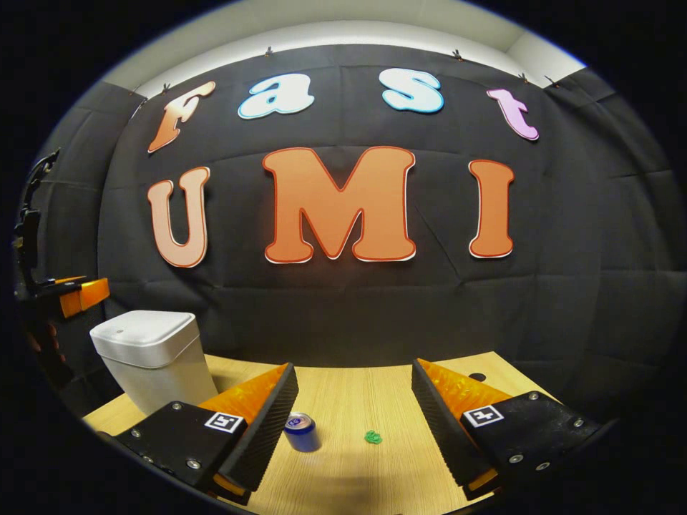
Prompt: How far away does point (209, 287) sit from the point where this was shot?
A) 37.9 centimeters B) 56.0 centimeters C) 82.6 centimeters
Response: C

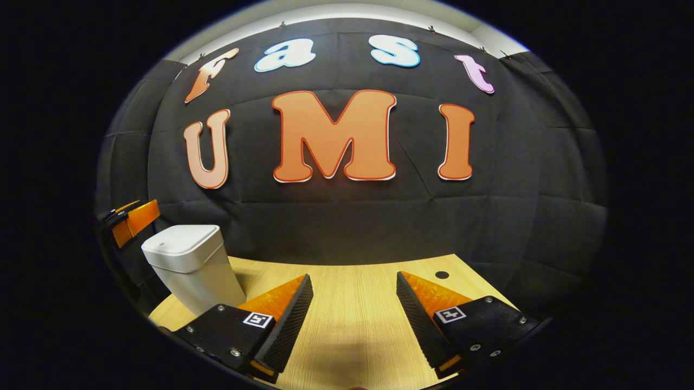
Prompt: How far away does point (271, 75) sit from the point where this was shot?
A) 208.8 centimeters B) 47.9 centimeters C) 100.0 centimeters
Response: B

